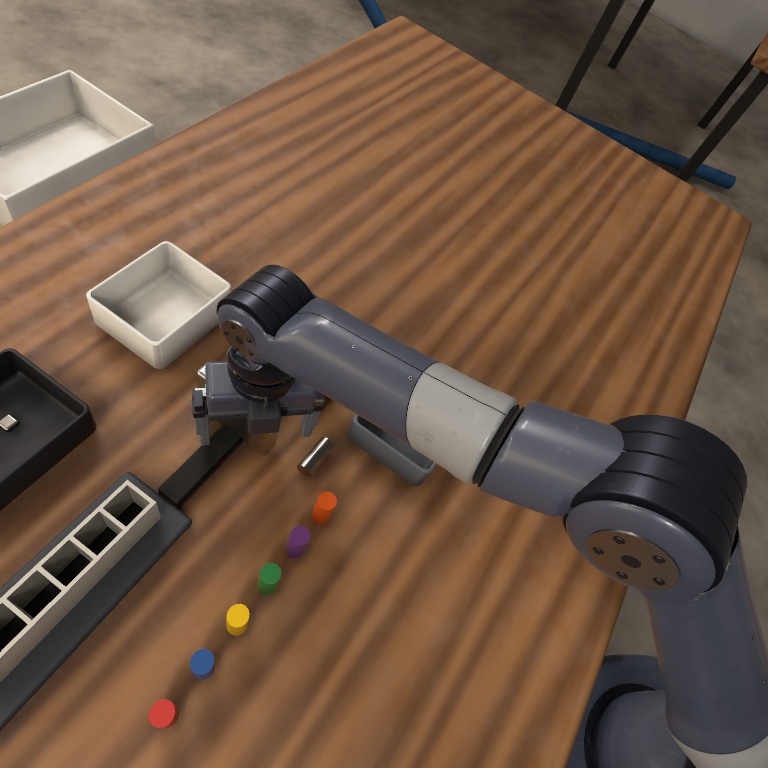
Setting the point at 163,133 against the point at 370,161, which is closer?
the point at 370,161

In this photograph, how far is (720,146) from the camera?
3.281 m

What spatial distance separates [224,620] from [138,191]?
66.7cm

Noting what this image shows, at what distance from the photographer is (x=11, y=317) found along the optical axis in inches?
28.43

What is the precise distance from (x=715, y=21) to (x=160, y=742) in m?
5.194

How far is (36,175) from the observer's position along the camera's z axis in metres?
1.937

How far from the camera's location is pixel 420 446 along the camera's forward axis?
425mm

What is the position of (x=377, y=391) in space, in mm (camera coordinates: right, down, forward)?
(-5, 6, 425)

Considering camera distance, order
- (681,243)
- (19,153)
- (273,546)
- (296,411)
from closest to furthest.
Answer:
(296,411) < (273,546) < (681,243) < (19,153)

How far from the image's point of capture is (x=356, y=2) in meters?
3.160

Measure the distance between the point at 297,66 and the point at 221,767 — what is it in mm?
2881

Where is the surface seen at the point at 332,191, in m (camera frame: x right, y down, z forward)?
(-0.092, -0.343, 0.995)

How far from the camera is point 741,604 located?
0.375 m

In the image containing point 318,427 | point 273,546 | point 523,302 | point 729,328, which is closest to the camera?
point 273,546

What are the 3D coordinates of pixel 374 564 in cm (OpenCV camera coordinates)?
(-1.1, 21.5, 66.5)

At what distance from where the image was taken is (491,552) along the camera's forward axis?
70.8 cm

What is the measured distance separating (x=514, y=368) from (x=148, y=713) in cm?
64.7

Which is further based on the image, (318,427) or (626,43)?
(626,43)

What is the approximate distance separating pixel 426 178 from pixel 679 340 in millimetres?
556

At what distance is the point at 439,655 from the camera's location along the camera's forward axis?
0.628 m

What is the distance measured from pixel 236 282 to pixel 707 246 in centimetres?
98.0

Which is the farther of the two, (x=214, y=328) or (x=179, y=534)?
(x=214, y=328)

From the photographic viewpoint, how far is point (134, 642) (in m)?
0.566
